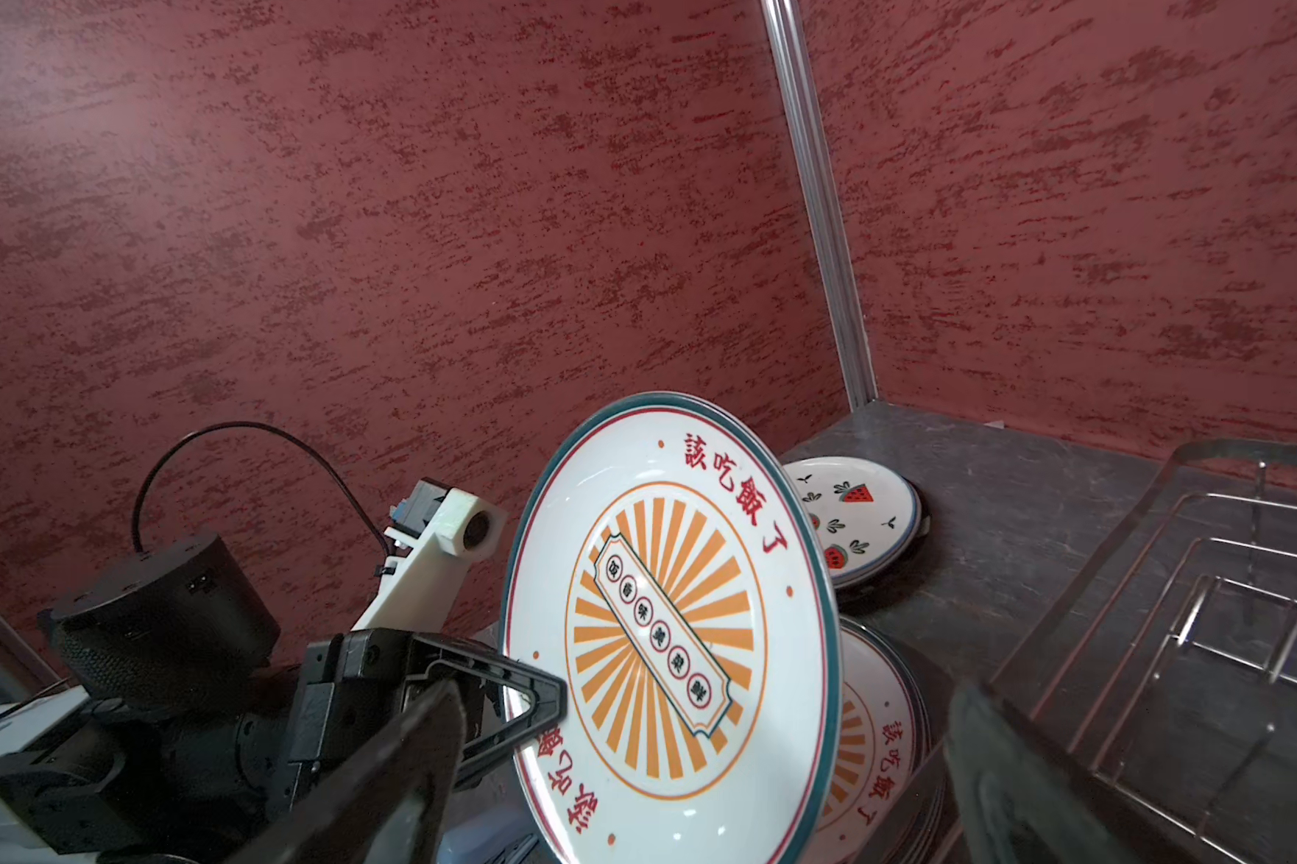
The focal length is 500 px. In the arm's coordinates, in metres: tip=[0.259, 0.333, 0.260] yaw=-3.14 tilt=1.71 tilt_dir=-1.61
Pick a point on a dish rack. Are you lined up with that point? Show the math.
Dish rack: pixel (1219, 651)
Spot straight below the gripper: below the picture
Error right in the picture ≈ 0.265 m
Error up in the picture ≈ 0.177 m
Picture right, in the arm's axes = (cos(yaw), sin(yaw)) = (cos(-3.14), sin(-3.14)) = (-1.000, -0.002)
Picture up, in the arm's axes = (-sin(yaw), cos(yaw)) = (0.002, -1.000)
Move = error right × picture right + error up × picture up = 0.265 × (-1.000, -0.002) + 0.177 × (0.002, -1.000) = (-0.265, -0.178) m
Target = tip + move = (0.259, 0.333) + (-0.265, -0.178) = (-0.006, 0.155) m
Distance to move = √((-0.265)² + (-0.178)²) = 0.319 m
Lined up (within 0.02 m)? 0.319 ≥ 0.02, so no
